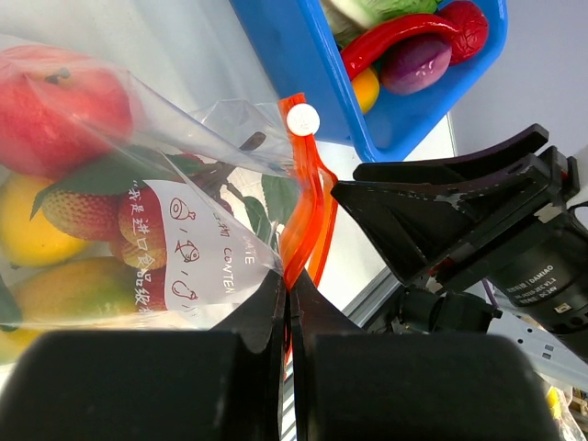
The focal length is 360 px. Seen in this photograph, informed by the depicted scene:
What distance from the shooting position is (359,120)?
301 mm

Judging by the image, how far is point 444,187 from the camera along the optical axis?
199mm

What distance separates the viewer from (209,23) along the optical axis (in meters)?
0.331

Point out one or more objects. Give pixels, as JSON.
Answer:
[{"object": "white slider", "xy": [301, 118]}, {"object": "red apple", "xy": [61, 106]}]

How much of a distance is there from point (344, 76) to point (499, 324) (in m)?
0.382

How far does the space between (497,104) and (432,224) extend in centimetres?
51.8

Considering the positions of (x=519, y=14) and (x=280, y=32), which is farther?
(x=519, y=14)

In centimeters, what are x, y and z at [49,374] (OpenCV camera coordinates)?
(-2.2, 1.3, 3.1)

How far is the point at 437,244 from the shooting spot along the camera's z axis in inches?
8.40

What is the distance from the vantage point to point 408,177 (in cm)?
25.0

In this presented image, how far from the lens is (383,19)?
1.206 ft

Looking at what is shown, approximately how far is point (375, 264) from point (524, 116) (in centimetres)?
35.5

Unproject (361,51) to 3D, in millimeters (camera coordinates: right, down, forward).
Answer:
(64, -167, 346)

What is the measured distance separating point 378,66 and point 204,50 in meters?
0.187

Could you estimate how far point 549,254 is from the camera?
0.615 ft

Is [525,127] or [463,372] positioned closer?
[463,372]

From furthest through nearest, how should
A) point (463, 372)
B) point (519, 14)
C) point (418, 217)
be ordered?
1. point (519, 14)
2. point (418, 217)
3. point (463, 372)

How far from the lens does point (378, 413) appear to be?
0.097 feet
